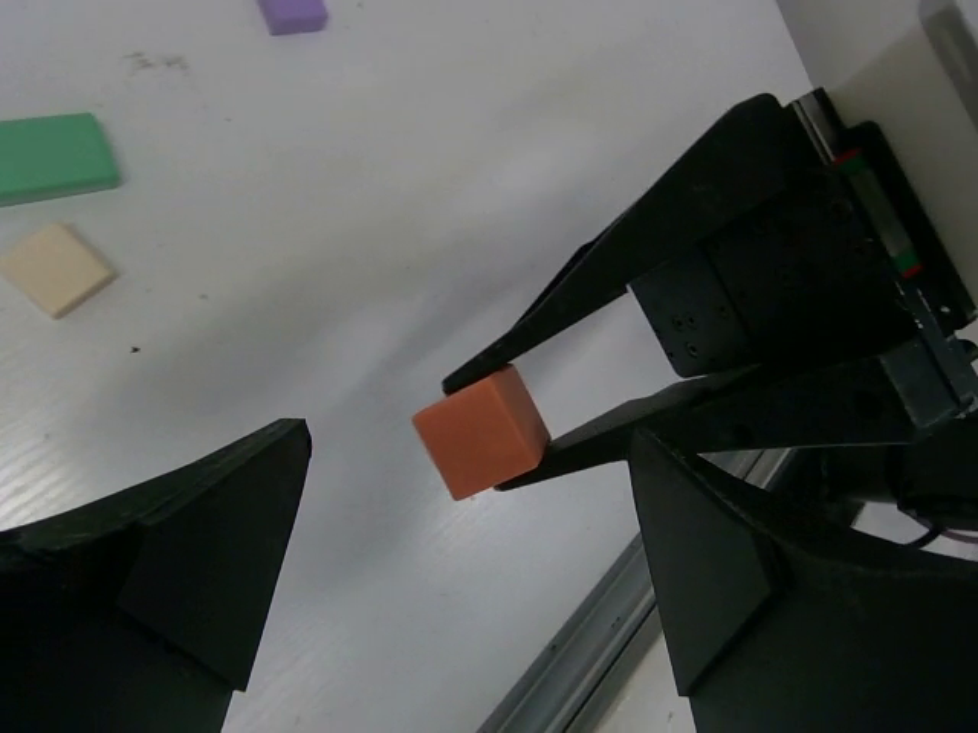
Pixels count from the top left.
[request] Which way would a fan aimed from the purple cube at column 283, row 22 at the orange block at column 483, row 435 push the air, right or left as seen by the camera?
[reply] right
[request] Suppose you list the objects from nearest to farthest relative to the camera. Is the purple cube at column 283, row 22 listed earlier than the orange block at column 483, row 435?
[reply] no
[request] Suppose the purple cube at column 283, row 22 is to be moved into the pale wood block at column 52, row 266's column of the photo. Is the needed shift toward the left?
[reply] yes
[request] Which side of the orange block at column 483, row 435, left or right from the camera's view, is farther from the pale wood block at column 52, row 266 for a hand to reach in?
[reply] right
